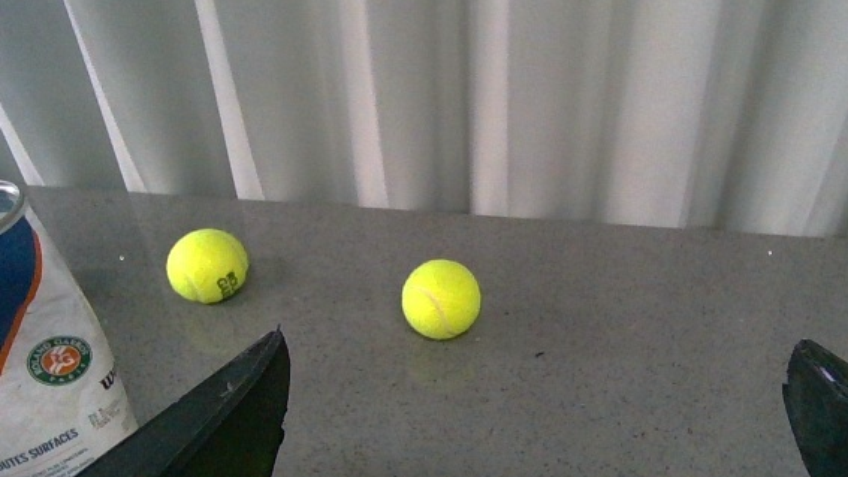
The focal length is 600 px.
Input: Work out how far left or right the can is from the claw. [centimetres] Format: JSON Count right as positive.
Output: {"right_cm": -22.0}
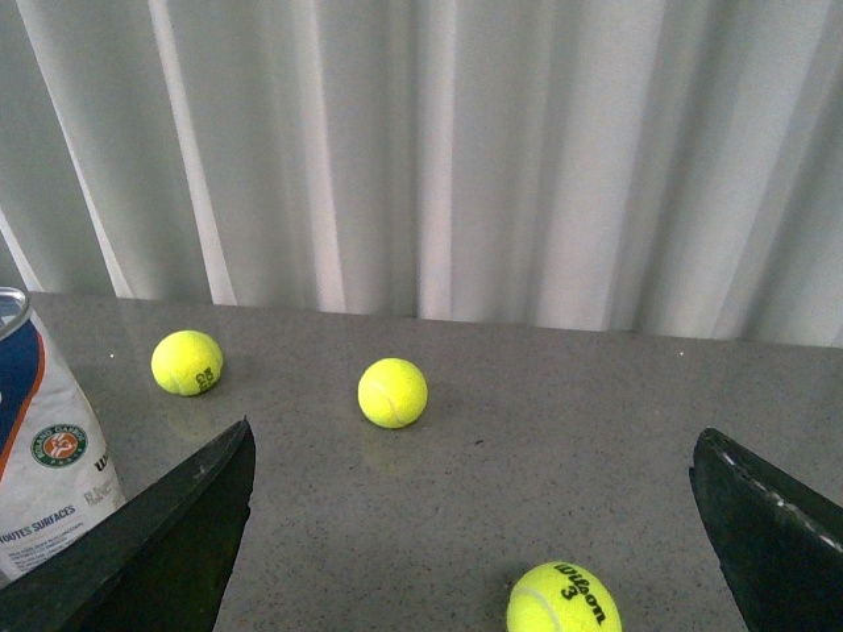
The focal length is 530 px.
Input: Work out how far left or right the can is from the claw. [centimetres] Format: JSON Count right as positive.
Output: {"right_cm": -21.9}
